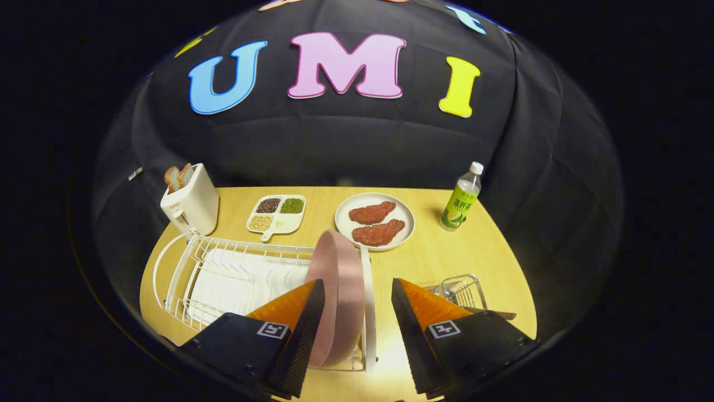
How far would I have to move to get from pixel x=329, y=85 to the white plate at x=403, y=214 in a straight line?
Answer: About 18.7 in, straight-line.
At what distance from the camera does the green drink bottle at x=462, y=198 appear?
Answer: 14.7 in or so.
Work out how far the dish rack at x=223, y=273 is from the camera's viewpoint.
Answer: That's 11.7 in.
